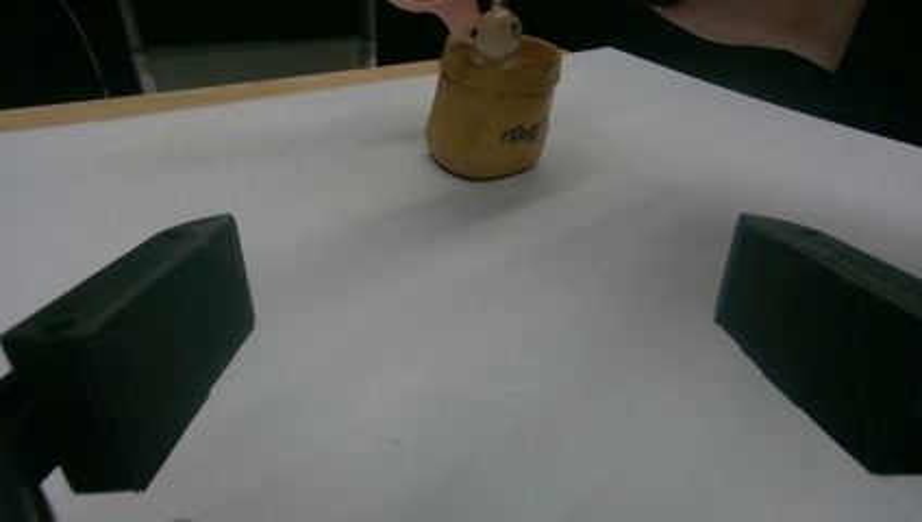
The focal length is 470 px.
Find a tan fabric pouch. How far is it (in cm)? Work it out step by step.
Location: (494, 107)
Edges: (436, 93), (546, 118)
Span in pixels = √((546 - 436)² + (118 - 93)²) = 113 px
Real span ≈ 7.3 cm
Distance = focal length · real span / span in pixels = 470 · 7.3 / 113 = 30.4 cm
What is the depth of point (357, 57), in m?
1.813
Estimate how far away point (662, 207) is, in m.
0.315
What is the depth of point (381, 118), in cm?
38.4
